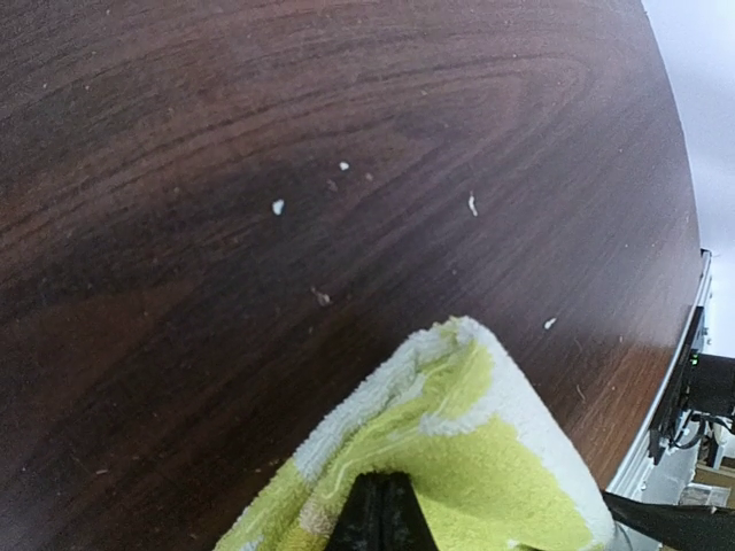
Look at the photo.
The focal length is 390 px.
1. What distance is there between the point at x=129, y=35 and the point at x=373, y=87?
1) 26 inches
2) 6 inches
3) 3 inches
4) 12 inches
3) 3 inches
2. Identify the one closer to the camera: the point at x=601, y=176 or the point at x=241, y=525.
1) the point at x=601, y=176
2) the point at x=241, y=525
2) the point at x=241, y=525
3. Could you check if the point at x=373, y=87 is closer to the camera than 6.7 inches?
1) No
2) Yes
2) Yes
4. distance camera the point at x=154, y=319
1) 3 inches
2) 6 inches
1) 3 inches
